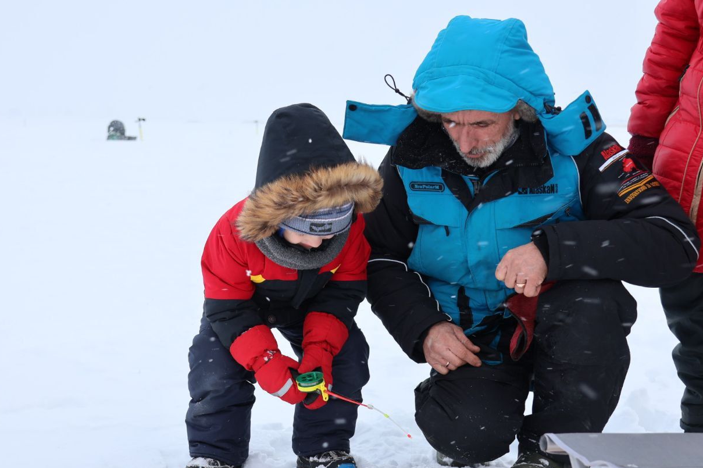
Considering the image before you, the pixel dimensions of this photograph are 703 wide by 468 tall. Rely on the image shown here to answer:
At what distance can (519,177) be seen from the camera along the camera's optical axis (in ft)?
6.81

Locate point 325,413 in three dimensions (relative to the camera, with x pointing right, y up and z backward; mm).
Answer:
(-86, -601, -2206)

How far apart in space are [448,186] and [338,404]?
32.2 inches

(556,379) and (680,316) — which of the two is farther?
(680,316)

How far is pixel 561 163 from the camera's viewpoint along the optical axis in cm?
207

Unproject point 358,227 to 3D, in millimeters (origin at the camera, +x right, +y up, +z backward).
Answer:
(25, 25, -2313)

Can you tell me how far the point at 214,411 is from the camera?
2.11 meters

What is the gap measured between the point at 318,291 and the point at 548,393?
83 centimetres

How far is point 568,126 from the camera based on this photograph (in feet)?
6.52

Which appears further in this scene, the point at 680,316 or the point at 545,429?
the point at 680,316

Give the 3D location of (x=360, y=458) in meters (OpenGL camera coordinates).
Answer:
(0.03, -0.78, -2.29)

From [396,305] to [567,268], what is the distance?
1.91 ft

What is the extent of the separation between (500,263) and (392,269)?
1.60ft

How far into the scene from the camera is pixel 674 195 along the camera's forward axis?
2.14m

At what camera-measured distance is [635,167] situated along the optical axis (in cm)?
203

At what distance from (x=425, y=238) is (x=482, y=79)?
1.83 feet

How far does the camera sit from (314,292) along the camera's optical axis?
2.29m

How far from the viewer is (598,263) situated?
73.7 inches

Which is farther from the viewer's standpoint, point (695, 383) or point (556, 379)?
point (695, 383)

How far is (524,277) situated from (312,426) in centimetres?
88

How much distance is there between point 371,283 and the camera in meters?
2.32
